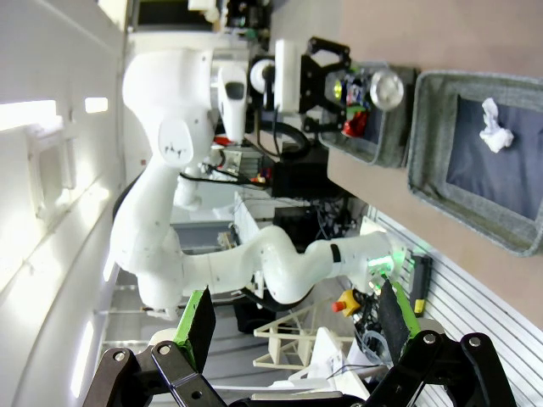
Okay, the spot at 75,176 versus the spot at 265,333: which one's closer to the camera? The spot at 265,333.
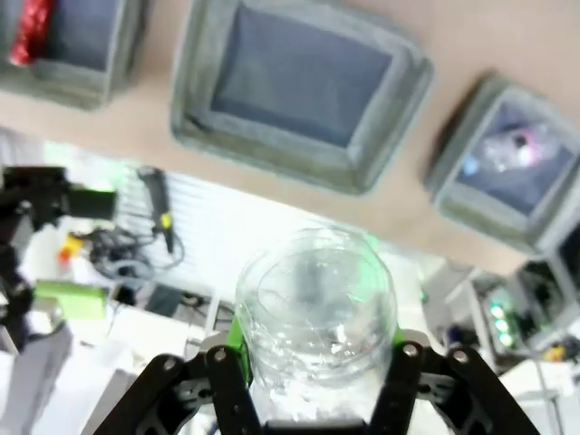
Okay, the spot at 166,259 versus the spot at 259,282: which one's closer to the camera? The spot at 259,282.
